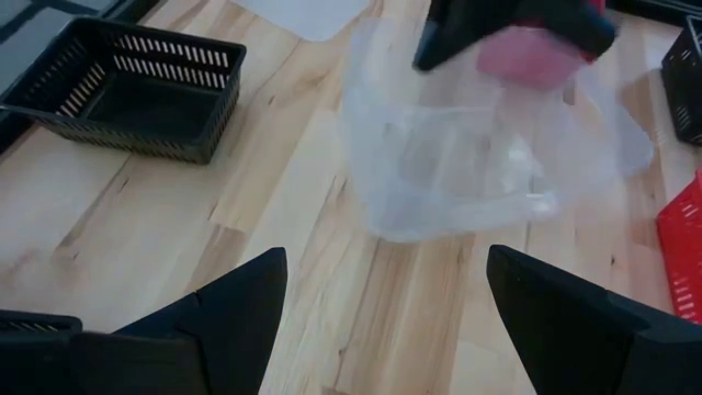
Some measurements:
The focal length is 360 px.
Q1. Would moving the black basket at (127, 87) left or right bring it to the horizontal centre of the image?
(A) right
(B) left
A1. A

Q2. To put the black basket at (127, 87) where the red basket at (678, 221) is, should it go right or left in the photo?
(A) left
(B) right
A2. B

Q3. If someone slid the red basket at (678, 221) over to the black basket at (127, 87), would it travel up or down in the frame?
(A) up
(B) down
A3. A

